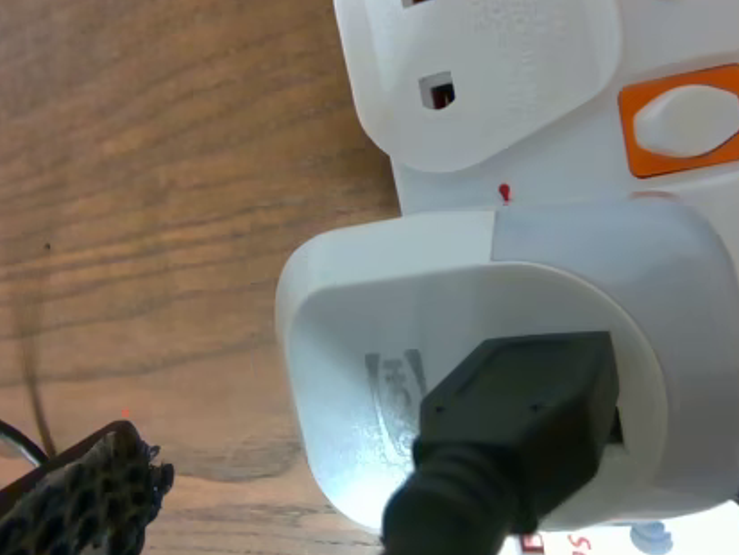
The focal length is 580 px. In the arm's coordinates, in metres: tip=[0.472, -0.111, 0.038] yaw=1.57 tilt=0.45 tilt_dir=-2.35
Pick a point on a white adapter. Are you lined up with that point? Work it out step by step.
White adapter: at (552, 47)
Going straight down, the gripper lands at: (415, 452)
Gap right in the image ≈ 0.018 m
Gap up in the image ≈ 0.066 m
Image right, in the arm's axes = (cos(yaw), sin(yaw)) = (cos(1.57), sin(1.57)) = (0.001, 1.000)
Image up, in the arm's axes = (-sin(yaw), cos(yaw)) = (-1.000, 0.001)
Move = gap right × image right + gap up × image up = 0.018 × (0.001, 1.000) + 0.066 × (-1.000, 0.001) = (-0.066, 0.018) m
Target = tip + move = (0.472, -0.111) + (-0.066, 0.018) = (0.406, -0.093) m
Distance to move = √((-0.066)² + 0.018²) = 0.068 m
Lined up (within 0.02 m)? 0.068 ≥ 0.02, so no
